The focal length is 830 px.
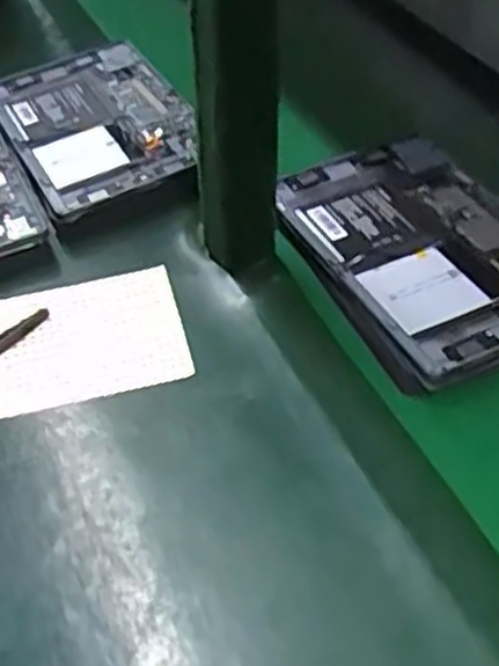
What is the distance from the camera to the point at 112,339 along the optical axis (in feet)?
2.138

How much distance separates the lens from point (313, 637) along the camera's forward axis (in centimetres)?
45.8

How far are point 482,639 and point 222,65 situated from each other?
0.386 m

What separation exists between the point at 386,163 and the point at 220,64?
239mm

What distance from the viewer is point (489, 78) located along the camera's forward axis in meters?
0.831

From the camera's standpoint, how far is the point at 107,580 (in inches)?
19.29

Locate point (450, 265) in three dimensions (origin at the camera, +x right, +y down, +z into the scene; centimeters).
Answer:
(15.3, -5.1, 64.3)

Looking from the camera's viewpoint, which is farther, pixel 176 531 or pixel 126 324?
pixel 126 324

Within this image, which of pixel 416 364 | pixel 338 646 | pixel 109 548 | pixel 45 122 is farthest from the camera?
pixel 45 122

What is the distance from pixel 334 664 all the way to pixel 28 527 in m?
0.207

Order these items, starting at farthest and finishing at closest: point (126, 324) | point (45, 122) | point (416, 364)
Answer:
point (45, 122) → point (126, 324) → point (416, 364)

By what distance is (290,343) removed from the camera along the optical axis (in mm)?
609

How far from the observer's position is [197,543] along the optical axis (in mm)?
502

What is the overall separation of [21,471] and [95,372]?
0.112 m

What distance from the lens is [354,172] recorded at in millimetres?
739

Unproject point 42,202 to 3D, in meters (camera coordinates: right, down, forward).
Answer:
(-0.183, -0.115, 0.729)

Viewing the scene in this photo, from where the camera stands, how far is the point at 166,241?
2.297 feet

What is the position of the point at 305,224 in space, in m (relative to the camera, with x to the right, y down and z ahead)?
(0.045, -0.089, 0.684)

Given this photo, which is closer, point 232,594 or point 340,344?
point 232,594

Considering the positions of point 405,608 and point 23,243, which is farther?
point 23,243

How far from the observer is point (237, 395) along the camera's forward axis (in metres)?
0.578

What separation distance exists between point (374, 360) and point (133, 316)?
19.4 cm

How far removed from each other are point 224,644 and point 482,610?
14.3 cm
